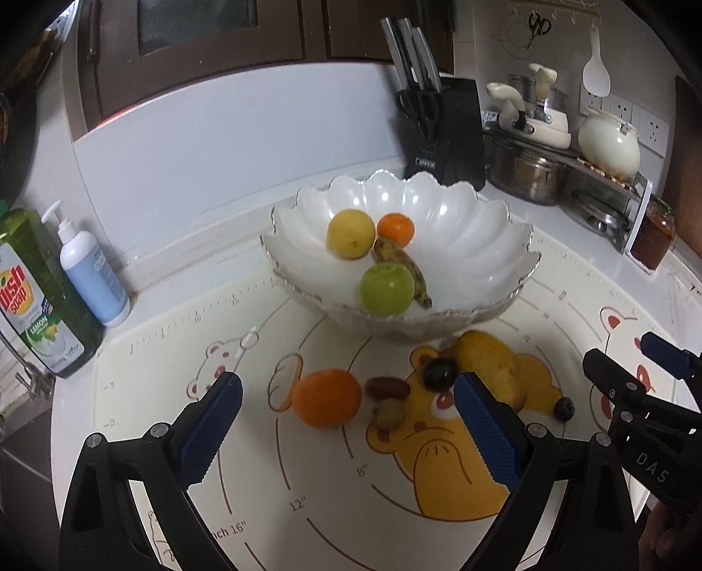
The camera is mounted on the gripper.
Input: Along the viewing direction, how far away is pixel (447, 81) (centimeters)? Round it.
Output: 31 centimeters
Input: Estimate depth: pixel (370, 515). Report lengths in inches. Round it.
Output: 5 inches
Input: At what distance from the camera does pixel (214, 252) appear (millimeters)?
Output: 363 millimeters
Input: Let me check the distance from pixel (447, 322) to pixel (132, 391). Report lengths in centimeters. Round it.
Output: 30 centimeters
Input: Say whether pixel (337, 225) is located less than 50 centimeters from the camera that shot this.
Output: yes
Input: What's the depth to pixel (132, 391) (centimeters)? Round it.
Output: 20 centimeters
